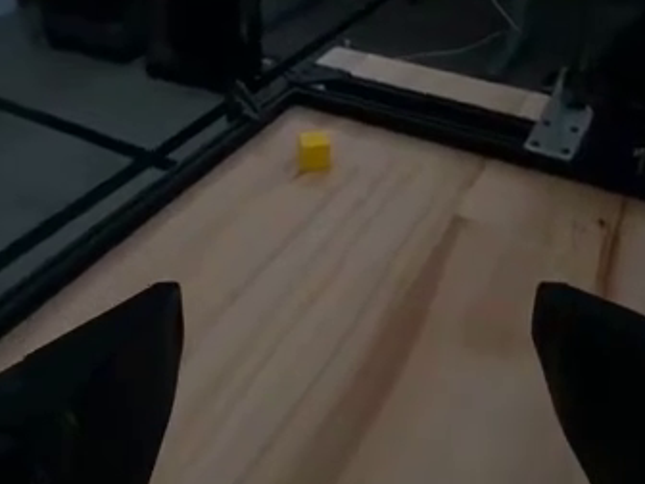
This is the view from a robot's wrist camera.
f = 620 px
- Going by depth from the camera, is the spot at pixel [574, 277] the nearer one relative to the spot at pixel [582, 148]? (Y/N)
- Y
- Going by depth from the camera, is the spot at pixel [206, 411] the nearer one relative to the spot at pixel [555, 221]? (Y/N)
- Y
- Going by depth from the camera, is the spot at pixel [22, 114] the nearer one relative to the spot at pixel [413, 54]? (Y/N)
- Y
